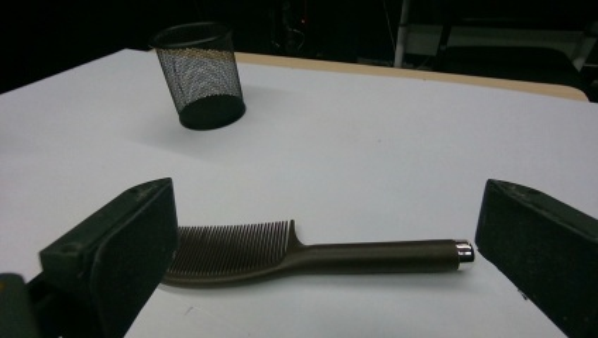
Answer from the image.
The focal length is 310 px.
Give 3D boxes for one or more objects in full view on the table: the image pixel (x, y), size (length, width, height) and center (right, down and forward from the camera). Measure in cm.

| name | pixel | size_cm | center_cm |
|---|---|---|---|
| dark brown comb | [206, 257] | [19.2, 4.9, 2.2] | [0.7, 5.0, 20.5] |

